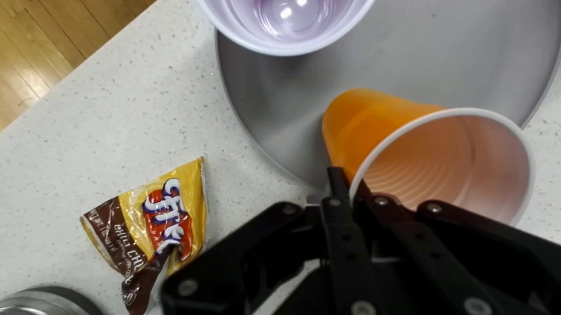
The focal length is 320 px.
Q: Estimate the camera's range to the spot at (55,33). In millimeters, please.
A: ~1114 mm.
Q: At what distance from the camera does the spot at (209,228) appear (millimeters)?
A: ~304 mm.
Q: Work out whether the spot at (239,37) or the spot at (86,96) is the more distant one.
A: The spot at (86,96).
